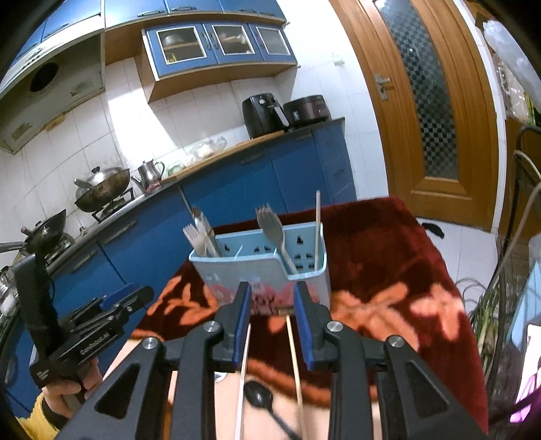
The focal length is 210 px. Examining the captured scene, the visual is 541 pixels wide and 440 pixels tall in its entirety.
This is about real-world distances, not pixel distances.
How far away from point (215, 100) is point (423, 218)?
1.70m

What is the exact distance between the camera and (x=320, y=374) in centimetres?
18.9

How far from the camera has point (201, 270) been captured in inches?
11.47

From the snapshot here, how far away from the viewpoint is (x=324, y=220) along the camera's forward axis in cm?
48.2

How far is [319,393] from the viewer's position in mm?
168

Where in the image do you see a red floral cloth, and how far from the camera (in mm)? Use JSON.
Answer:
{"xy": [389, 271], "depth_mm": 283}

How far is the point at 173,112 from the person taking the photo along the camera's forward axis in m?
1.04

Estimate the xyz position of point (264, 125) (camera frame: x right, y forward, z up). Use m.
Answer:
(-0.038, 1.135, 0.662)

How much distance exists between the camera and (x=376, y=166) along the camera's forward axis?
133.2 cm

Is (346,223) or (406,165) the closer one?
(346,223)

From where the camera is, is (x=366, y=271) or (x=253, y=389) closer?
(x=253, y=389)

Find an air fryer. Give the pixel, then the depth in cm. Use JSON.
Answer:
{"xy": [264, 113], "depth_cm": 110.8}

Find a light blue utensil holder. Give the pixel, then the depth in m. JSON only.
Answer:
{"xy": [267, 267], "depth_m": 0.246}

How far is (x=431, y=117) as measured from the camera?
2.685ft

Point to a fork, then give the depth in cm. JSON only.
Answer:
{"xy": [271, 227], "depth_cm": 27.8}

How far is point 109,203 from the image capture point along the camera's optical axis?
29.46 inches

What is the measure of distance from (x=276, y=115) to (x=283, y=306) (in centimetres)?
116.5

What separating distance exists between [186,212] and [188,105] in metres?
0.85

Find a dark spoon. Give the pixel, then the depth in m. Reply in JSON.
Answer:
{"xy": [259, 396], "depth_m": 0.179}

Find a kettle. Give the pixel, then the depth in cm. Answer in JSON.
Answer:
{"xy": [149, 173], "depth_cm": 95.6}

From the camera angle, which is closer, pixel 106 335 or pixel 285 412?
pixel 106 335

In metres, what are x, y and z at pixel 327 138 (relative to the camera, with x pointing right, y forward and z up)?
(0.374, 1.237, 0.642)

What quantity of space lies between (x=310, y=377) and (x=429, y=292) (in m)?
0.20
